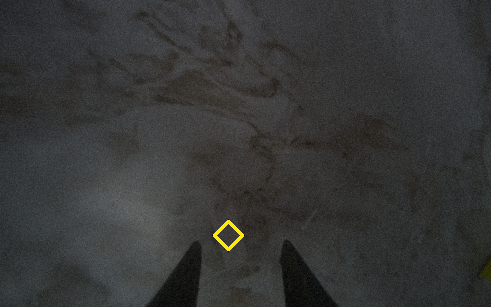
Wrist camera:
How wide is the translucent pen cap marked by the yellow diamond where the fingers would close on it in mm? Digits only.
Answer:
17
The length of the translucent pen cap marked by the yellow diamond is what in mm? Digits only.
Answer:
47
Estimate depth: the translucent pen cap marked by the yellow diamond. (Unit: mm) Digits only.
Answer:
112
